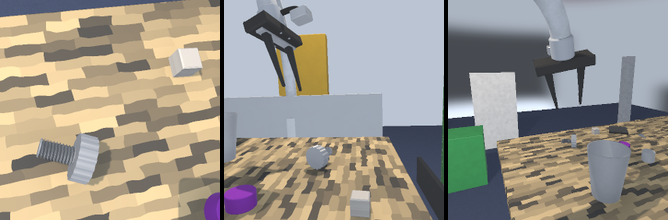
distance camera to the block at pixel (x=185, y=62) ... 378 millimeters
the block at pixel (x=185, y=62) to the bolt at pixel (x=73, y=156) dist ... 175 millimeters
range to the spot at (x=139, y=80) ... 383 millimeters
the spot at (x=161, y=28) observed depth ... 417 millimeters
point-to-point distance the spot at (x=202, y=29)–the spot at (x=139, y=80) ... 121 millimeters
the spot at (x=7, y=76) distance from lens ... 332 millimeters
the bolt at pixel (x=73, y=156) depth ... 294 millimeters
